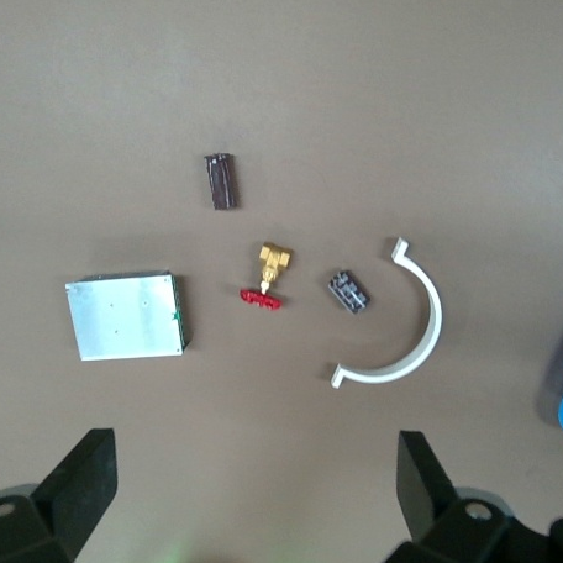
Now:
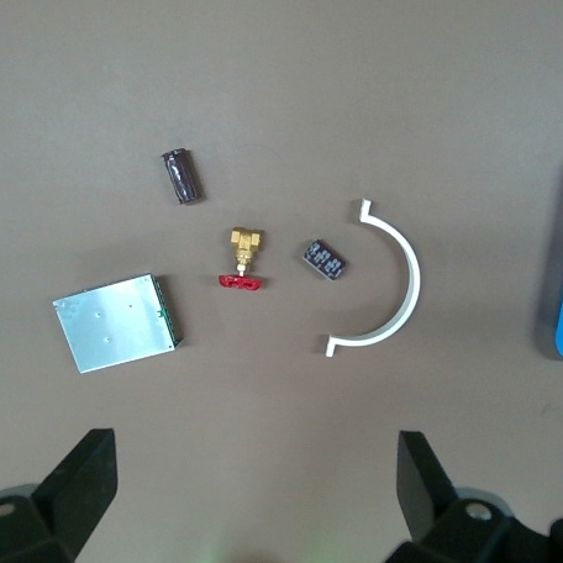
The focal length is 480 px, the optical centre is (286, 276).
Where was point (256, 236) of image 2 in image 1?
[285, 256]
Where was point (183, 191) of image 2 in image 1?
[220, 198]
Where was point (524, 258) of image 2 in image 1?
[545, 325]
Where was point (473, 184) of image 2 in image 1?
[512, 244]
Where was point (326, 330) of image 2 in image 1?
[336, 359]
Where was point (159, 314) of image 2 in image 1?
[173, 316]
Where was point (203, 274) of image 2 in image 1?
[223, 282]
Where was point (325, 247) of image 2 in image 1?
[352, 279]
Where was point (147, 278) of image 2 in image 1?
[167, 279]
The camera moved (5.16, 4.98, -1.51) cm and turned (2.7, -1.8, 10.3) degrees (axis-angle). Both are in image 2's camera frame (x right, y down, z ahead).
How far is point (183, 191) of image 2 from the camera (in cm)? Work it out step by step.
Same point in image 1: (220, 198)
Lens distortion: small
With the camera's turn undone = (220, 198) rotated by (-2.7, 1.8, -10.3) degrees = (225, 233)
Disparity in x = 225 - 183 = 42 px
Pixels from centre = 225 - 286 = -61 px
Depth = (focal length * move right - pixels from centre * move ahead) / disparity = (480 * 5.16 - (-61) * (-1.51)) / 42 = (2476.8 - 92.11) / 42 = 2384.69 / 42 = 56.8 cm
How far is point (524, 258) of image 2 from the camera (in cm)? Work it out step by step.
Same point in image 1: (545, 325)
Lens distortion: small
With the camera's turn undone = (545, 325) rotated by (-2.7, 1.8, -10.3) degrees = (573, 299)
Disparity in x = 573 - 524 = 49 px
Pixels from centre = 573 - 286 = 287 px
Depth = (focal length * move right - pixels from centre * move ahead) / disparity = (480 * 5.16 - 287 * (-1.51)) / 49 = (2476.8 - (-433.37)) / 49 = 2910.17 / 49 = 59.4 cm
